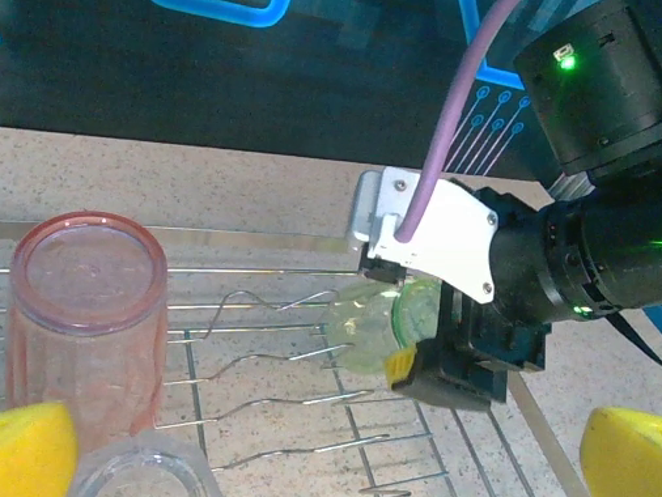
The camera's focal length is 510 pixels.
Question: Compare the depth of point (643, 427) and point (270, 283); which is closer to the camera?
Answer: Point (643, 427)

Question: Give me the range from the camera to point (28, 205). [inches] No need to be exact. Write numbers in words.
Answer: Sixteen inches

Question: Say the depth of point (446, 22). [inches] No need to be exact. Write numbers in words.
Answer: Twenty-one inches

Question: Depth to point (486, 306), please. [inches] No need to be exact. Write numbers in words.
Answer: Ten inches

Question: Is it point (584, 50) or point (309, 382) that's closer to the camera?
Answer: Point (584, 50)

Question: Compute the norm of the vector from point (446, 22) to point (584, 50). [inches] No need to be exact. Write numbers in words.
Answer: Fifteen inches

Question: How far apart are point (486, 306) and point (28, 205) in real space, point to point? [inches] No need to be exact. Write numbers in words.
Answer: Fifteen inches

